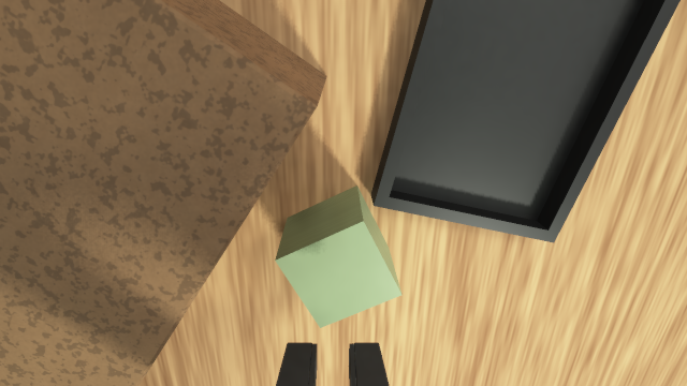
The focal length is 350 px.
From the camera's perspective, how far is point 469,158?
0.162 m

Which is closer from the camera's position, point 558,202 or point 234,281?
point 558,202

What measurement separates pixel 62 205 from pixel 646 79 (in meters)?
0.215

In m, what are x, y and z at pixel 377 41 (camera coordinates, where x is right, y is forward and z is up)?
(0.014, 0.145, 0.064)

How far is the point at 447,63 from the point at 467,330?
15.1 cm

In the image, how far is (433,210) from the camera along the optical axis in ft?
0.525

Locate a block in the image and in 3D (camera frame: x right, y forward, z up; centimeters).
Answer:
(337,258), at (-0.2, 13.9, -2.6)

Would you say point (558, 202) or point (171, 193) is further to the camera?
point (558, 202)

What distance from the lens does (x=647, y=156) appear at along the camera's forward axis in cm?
16.7

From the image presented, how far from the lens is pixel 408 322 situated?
201mm

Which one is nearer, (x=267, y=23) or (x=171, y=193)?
(x=171, y=193)

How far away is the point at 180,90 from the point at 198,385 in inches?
8.55

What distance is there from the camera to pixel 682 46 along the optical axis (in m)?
0.149

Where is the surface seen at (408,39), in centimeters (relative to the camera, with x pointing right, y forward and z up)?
(2.7, 14.5, 6.5)

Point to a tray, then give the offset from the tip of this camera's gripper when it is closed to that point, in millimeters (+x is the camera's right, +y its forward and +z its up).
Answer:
[512, 107], offset (79, 38, 92)

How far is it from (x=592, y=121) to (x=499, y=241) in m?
0.070

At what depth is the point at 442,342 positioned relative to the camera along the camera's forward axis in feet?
0.682

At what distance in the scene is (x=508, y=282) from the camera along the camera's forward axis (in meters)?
0.193

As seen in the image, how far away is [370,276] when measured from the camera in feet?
0.466
